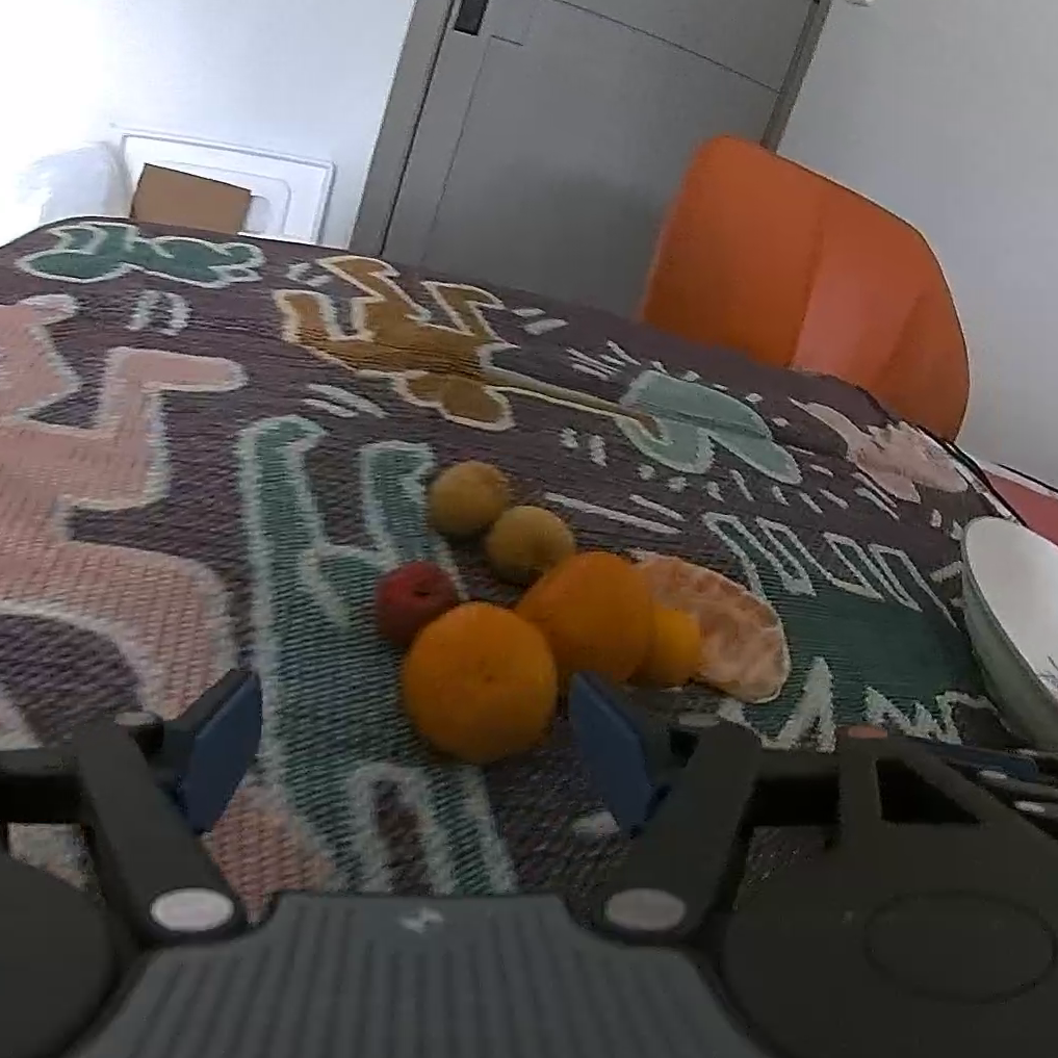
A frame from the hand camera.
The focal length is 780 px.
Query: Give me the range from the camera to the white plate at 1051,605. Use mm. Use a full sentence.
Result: From the lens, the white plate at 1051,605 is about 329 millimeters away.
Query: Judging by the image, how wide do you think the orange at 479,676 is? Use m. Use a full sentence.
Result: A grasp on the orange at 479,676 requires a jaw opening of about 0.04 meters.
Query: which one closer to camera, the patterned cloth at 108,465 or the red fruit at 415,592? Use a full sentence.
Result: Of the patterned cloth at 108,465 and the red fruit at 415,592, the one in front from the camera's view is the red fruit.
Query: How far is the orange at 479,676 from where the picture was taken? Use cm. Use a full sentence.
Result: The orange at 479,676 appears at a camera distance of 18 centimeters.
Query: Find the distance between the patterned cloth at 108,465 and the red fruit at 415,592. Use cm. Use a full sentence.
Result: The distance separating the patterned cloth at 108,465 and the red fruit at 415,592 is roughly 11 centimeters.
